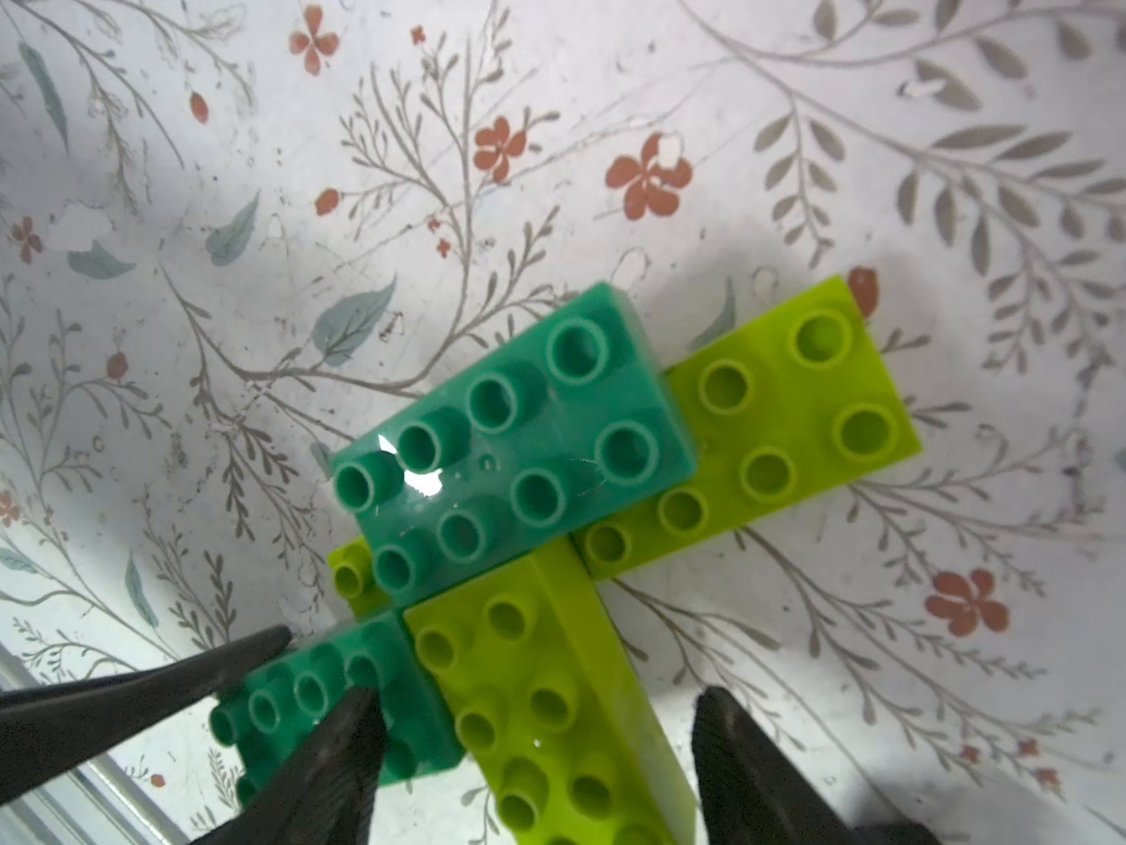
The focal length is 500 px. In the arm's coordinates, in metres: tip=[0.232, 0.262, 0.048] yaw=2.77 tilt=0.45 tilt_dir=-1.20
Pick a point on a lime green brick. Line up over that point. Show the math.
Lime green brick: at (522, 655)
Going straight down, the gripper lands at: (542, 718)
Offset right in the picture ≈ -0.002 m
Offset up in the picture ≈ 0.014 m
Picture right, in the arm's axes = (cos(yaw), sin(yaw)) = (cos(2.77), sin(2.77)) = (-0.932, 0.363)
Picture up, in the arm's axes = (-sin(yaw), cos(yaw)) = (-0.363, -0.932)
Move = offset right × picture right + offset up × picture up = -0.002 × (-0.932, 0.363) + 0.014 × (-0.363, -0.932) = (-0.003, -0.014) m
Target = tip + move = (0.232, 0.262) + (-0.003, -0.014) = (0.229, 0.248) m
Length of the move = √((-0.003)² + (-0.014)²) = 0.014 m
Lined up before the move (within 0.02 m)? 0.014 < 0.02, so yes
